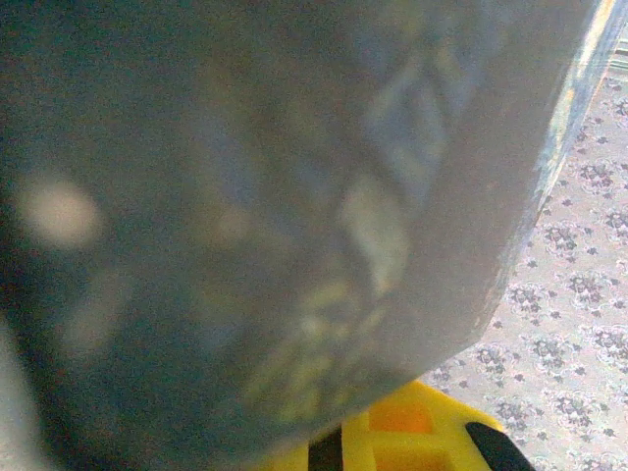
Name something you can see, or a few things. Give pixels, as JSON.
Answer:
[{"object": "blurred dark box", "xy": [246, 196]}]

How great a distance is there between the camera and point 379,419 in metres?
0.068

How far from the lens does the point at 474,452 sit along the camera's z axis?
54 mm

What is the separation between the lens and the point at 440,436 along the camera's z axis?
5.8 centimetres

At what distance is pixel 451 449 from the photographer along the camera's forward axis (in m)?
0.055

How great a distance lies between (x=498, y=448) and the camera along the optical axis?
0.054 m

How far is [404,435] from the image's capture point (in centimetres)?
5.9
